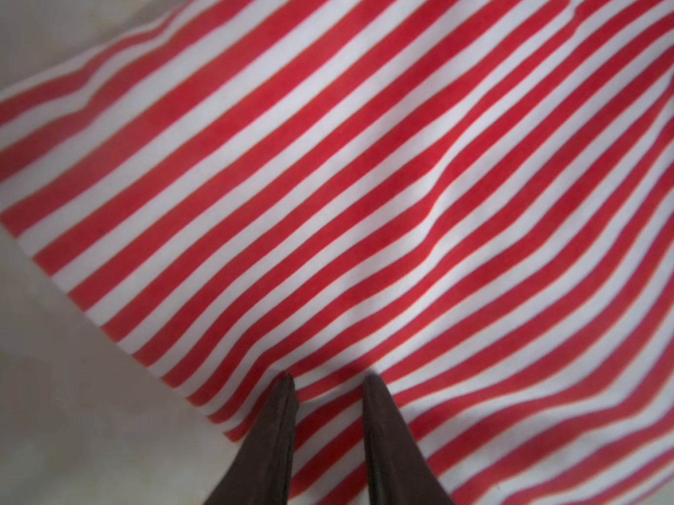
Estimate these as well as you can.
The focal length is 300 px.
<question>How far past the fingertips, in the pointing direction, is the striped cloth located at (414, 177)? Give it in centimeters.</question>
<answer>~2 centimeters</answer>
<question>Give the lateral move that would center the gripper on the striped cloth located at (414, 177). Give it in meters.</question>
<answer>Right 0.03 meters</answer>
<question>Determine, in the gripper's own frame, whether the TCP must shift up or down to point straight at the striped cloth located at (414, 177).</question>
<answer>Up</answer>
